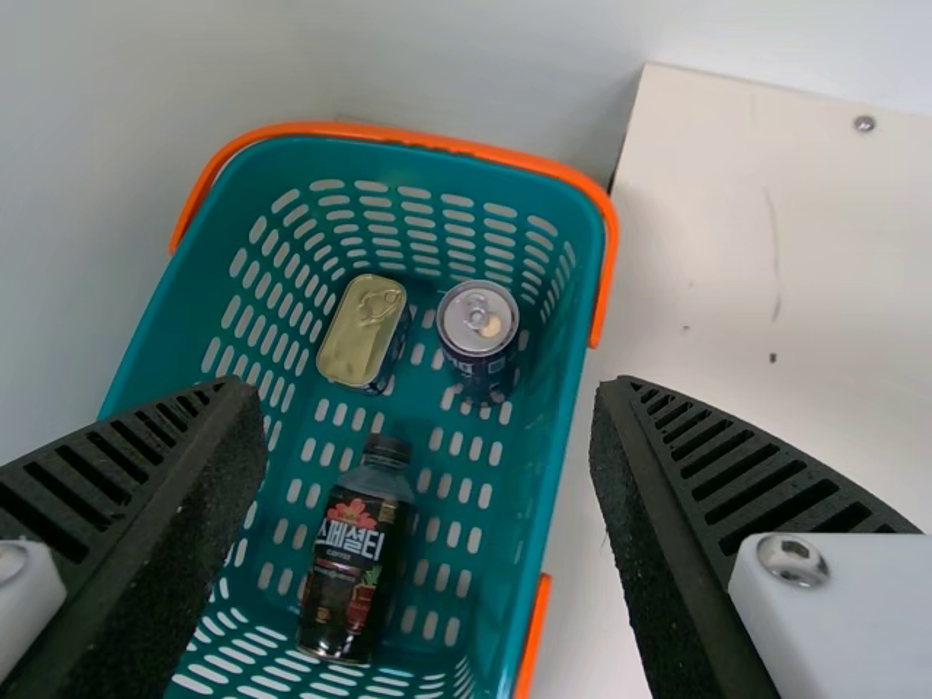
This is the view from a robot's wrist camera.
Q: Would a line sliding down from the top of the photo reach the dark coffee bottle at column 370, row 503 before the round can at column 476, row 313?
A: No.
Q: Measuring in pixels up from the bottom edge of the photo, is the round can at column 476, row 313 at a greater height than the black cap at column 380, row 444?
A: Yes.
